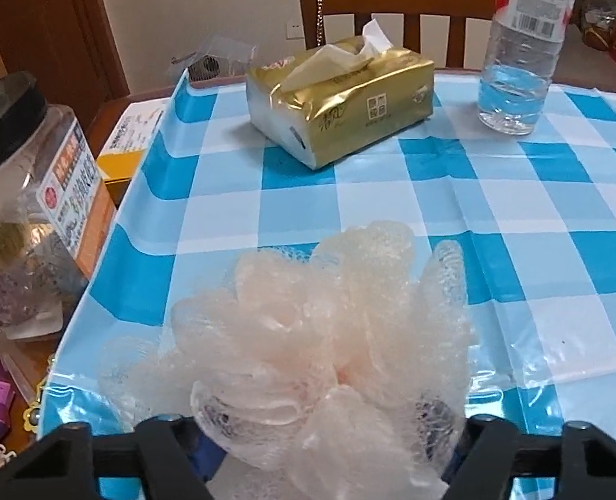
depth to point (229, 29) ... 67.2 inches
distance from point (299, 92) to point (158, 248) ... 5.9 inches
point (395, 124) distance to camera ... 13.4 inches
depth reading for point (299, 92) ... 12.1 inches
d(point (535, 497), point (102, 327)) ... 9.3 inches
